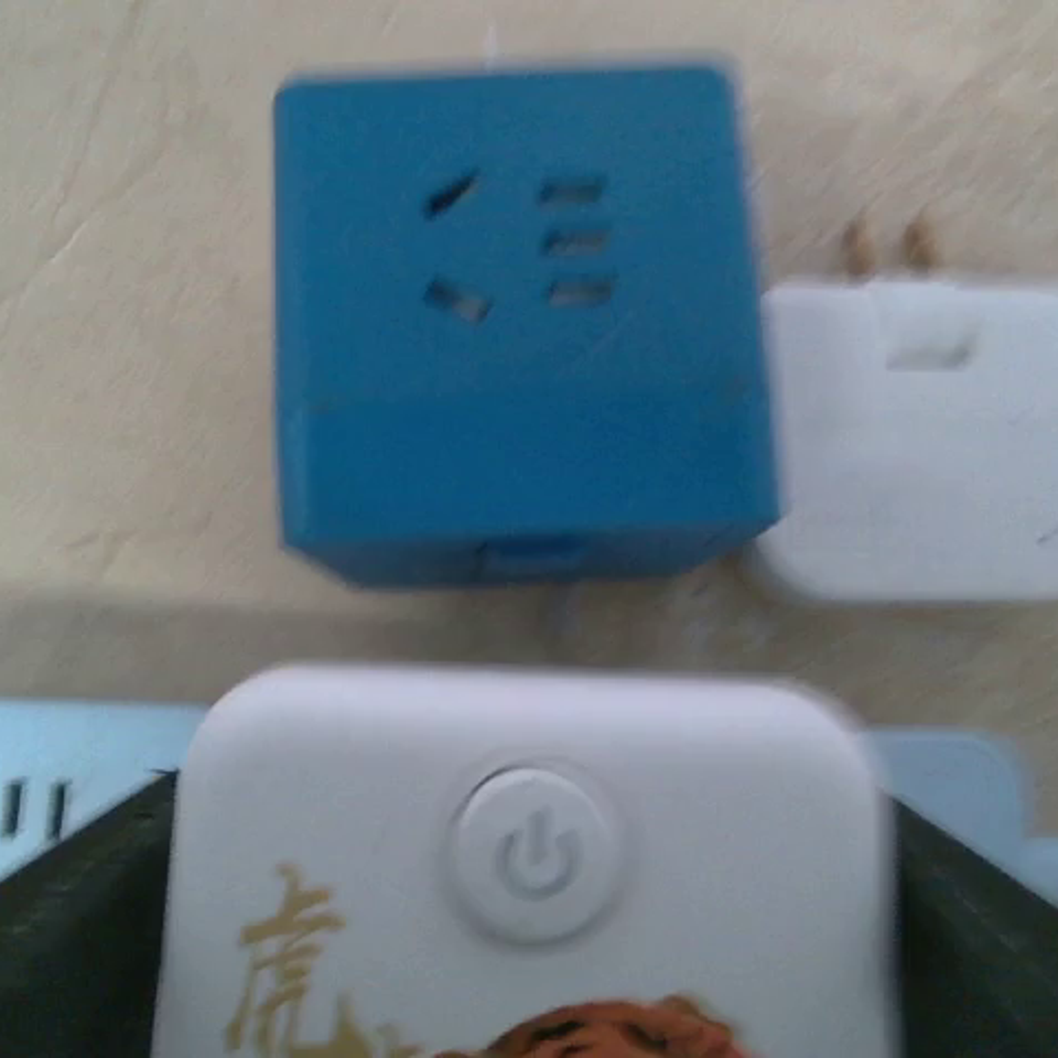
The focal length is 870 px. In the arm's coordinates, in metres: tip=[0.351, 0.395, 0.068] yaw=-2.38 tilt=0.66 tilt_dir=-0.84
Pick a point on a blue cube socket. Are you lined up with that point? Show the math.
Blue cube socket: at (521, 386)
Spot straight below the gripper: (511, 824)
Gap right in the image ~ 0.001 m
Gap up in the image ~ 0.049 m
Image right, in the arm's axes = (cos(yaw), sin(yaw)) = (cos(-2.38), sin(-2.38)) = (-0.724, -0.690)
Image up, in the arm's axes = (-sin(yaw), cos(yaw)) = (0.690, -0.724)
Move = gap right * image right + gap up * image up = 0.001 * (-0.724, -0.690) + 0.049 * (0.690, -0.724) = (0.033, -0.036) m
Target = tip + move = (0.351, 0.395) + (0.033, -0.036) = (0.384, 0.359) m
Distance to move = sqrt(0.033**2 + (-0.036)**2) = 0.049 m
Lined up (within 0.02 m)? 0.049 >= 0.02, so no
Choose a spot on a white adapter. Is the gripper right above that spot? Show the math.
White adapter: at (953, 417)
Spot straight below the gripper: (511, 824)
Gap right in the image ~ 0.074 m
Gap up in the image ~ 0.060 m
Image right, in the arm's axes = (cos(yaw), sin(yaw)) = (cos(-2.38), sin(-2.38)) = (-0.724, -0.690)
Image up, in the arm's axes = (-sin(yaw), cos(yaw)) = (0.690, -0.724)
Move = gap right * image right + gap up * image up = 0.074 * (-0.724, -0.690) + 0.060 * (0.690, -0.724) = (-0.012, -0.095) m
Target = tip + move = (0.351, 0.395) + (-0.012, -0.095) = (0.339, 0.300) m
Distance to move = sqrt((-0.012)**2 + (-0.095)**2) = 0.096 m
Lined up (within 0.02 m)? 0.096 >= 0.02, so no
